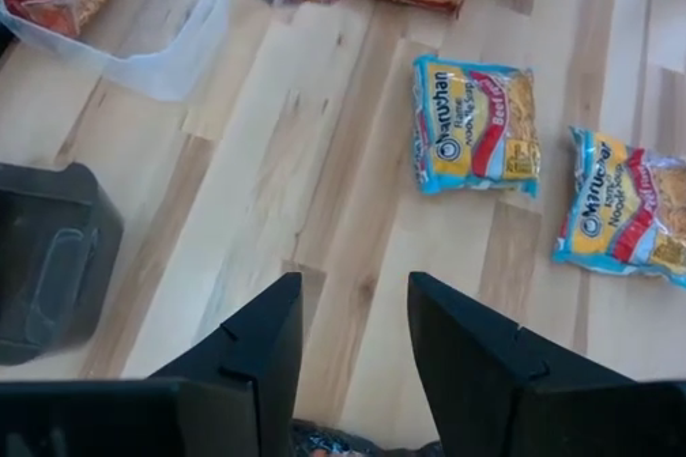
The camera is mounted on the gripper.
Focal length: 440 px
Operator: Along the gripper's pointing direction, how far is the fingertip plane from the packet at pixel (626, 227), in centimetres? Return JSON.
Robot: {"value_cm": 26.4}
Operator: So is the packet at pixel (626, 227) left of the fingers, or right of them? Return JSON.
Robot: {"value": "right"}
